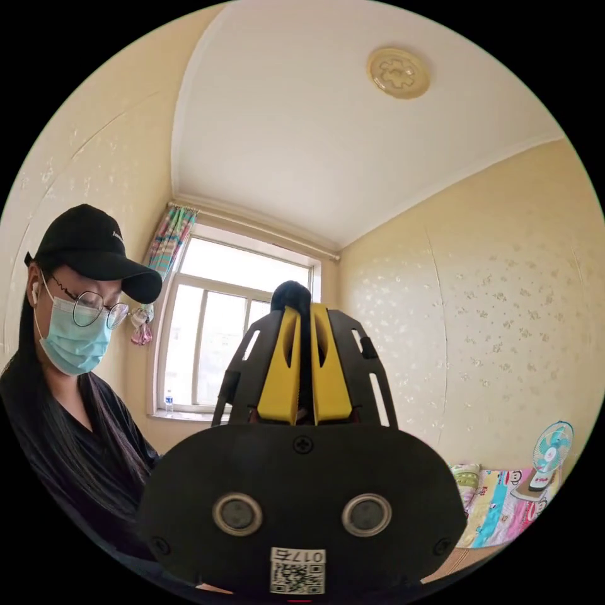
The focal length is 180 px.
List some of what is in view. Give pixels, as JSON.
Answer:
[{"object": "black fabric", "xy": [290, 295]}, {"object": "window", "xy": [208, 340]}, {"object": "person", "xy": [69, 328]}]

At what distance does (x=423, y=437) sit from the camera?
1083mm

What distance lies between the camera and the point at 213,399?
1729 mm
